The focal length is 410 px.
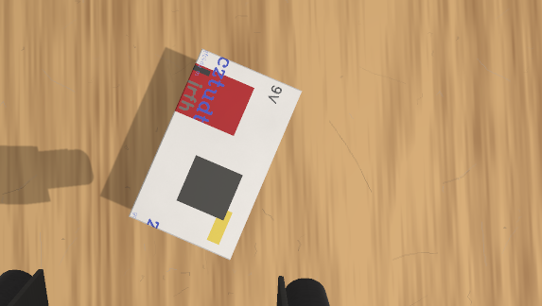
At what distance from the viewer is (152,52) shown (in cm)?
29.8

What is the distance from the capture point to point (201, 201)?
25.5 centimetres

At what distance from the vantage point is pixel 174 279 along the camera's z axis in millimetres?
289

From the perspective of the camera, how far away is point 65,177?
286 millimetres

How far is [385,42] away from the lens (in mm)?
314

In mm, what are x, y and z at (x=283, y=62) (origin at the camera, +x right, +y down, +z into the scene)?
(8, -67, 306)

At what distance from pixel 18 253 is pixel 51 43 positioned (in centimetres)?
15.6

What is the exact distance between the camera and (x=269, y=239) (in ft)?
0.976

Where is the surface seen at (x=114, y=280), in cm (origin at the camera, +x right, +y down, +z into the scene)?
(-11.3, 9.2, 28.6)

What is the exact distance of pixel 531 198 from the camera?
0.316 meters

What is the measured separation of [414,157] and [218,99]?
0.152m

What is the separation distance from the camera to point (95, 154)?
0.289m

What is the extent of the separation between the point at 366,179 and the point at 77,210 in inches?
8.36
